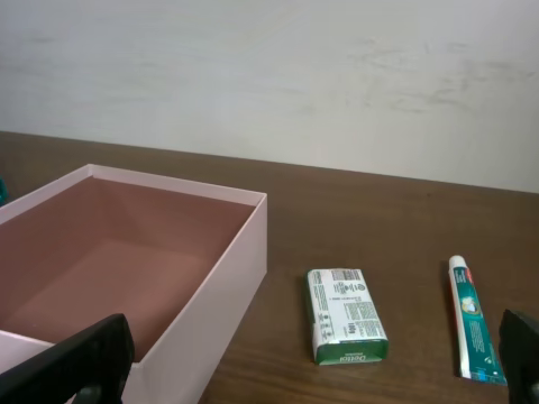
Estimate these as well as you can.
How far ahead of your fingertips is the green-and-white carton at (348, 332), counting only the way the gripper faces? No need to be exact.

14 centimeters

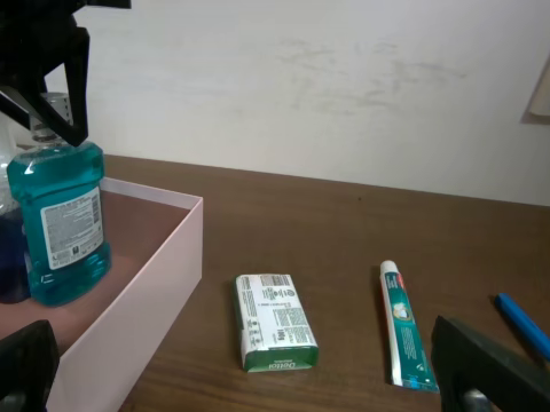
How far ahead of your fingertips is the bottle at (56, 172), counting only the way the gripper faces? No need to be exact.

19 centimeters

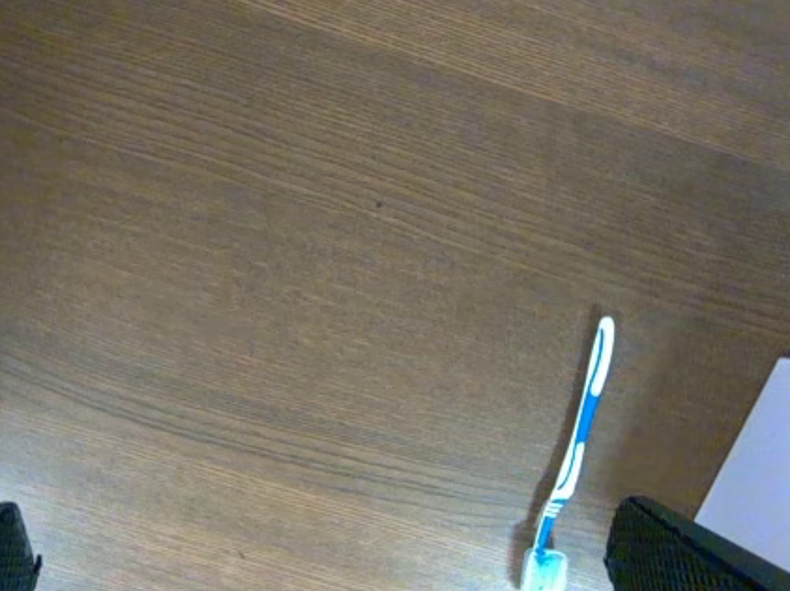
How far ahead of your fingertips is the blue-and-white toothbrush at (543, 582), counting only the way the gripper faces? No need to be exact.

21 centimeters

